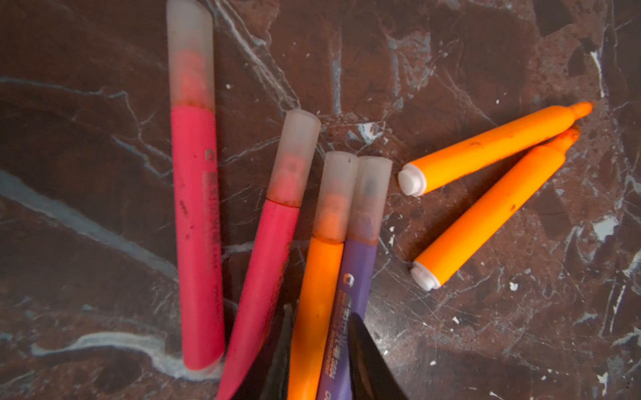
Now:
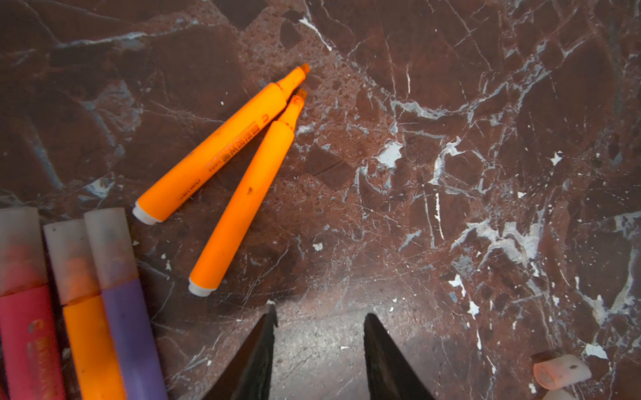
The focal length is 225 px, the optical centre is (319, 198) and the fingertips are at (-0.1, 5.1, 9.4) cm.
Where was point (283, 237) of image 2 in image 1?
[490, 262]
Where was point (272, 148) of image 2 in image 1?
[542, 173]
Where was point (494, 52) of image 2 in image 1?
out of view
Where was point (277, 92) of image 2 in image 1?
[569, 118]
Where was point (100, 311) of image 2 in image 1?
[339, 260]
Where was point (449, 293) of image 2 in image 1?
[593, 386]
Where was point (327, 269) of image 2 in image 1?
[511, 312]
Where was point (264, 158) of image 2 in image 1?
[532, 180]
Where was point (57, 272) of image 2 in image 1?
[328, 203]
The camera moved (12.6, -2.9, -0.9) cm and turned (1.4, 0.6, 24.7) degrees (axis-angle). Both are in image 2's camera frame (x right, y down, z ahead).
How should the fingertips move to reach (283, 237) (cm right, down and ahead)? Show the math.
In image 1: (490, 262)
Lens distortion: small
With the camera's turn undone = (490, 262) rotated by (-1.4, -0.6, -24.7) degrees = (499, 191)
Disparity in x = 499 - 283 = 216 px
Pixels from centre = 499 - 319 = 180 px
Depth = (focal length × move right - pixels from centre × move ahead) / disparity = (225 × 12.6 - 180 × (-0.9)) / 216 = (2835 - (-162)) / 216 = 2997 / 216 = 13.9 cm
Right of the camera ≈ -2.2 cm
Down from the camera ≈ 2.2 cm
Offset = (right, down, depth) - fingertips = (-2.2, 2.2, 13.9) - (-0.1, 5.1, 9.4) = (-2.1, -2.9, 4.5) cm
Between the fingers? no
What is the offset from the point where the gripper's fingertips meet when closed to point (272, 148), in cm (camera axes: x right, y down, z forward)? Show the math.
In image 1: (542, 173)
Lens distortion: small
With the camera's turn undone = (542, 173) rotated by (-1.4, -0.6, -24.7) degrees = (507, 90)
Disparity in x = 507 - 272 = 235 px
Pixels from centre = 507 - 319 = 188 px
Depth = (focal length × move right - pixels from centre × move ahead) / disparity = (225 × 12.6 - 188 × (-0.9)) / 235 = (2835 - (-169.2)) / 235 = 3004.2 / 235 = 12.8 cm
Right of the camera ≈ -2.6 cm
Down from the camera ≈ -2.7 cm
Offset = (right, down, depth) - fingertips = (-2.6, -2.7, 12.8) - (-0.1, 5.1, 9.4) = (-2.5, -7.8, 3.4) cm
Between the fingers? no
